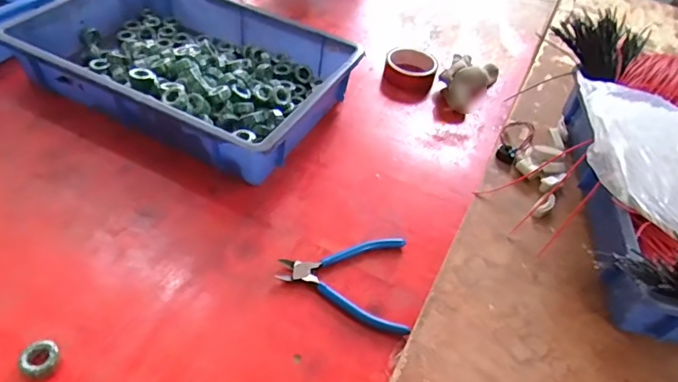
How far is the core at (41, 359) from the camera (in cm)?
43.2
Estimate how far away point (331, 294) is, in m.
0.53
